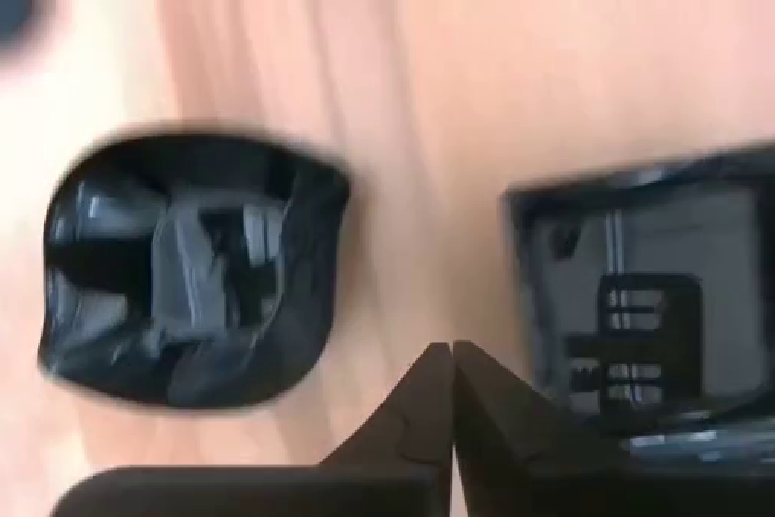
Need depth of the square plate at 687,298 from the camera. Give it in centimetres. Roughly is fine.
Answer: 10 cm, roughly.
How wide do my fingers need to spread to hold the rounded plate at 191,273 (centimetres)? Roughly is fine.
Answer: I'd put it at 8 cm.
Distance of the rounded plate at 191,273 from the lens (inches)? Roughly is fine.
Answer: It's about 6 in away.
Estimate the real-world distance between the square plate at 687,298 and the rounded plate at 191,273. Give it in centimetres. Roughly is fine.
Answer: It comes to 13 cm.
